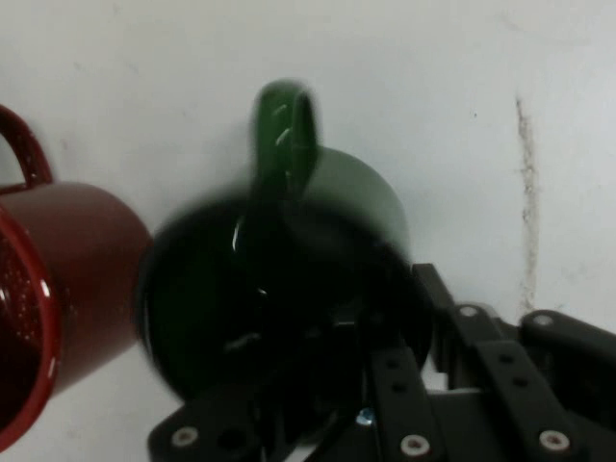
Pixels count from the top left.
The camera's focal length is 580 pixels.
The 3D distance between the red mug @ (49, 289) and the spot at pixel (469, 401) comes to 13.2 cm.
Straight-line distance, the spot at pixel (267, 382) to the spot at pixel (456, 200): 14.1 cm.
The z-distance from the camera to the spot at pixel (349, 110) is 24.1 cm.
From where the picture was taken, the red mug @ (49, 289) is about 18.3 cm away.
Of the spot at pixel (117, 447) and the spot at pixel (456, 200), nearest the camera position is the spot at pixel (456, 200).
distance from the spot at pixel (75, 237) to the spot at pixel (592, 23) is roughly 20.9 cm
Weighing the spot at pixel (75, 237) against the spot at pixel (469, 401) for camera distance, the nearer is the spot at pixel (469, 401).
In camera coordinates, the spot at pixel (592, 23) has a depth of 22.4 cm.
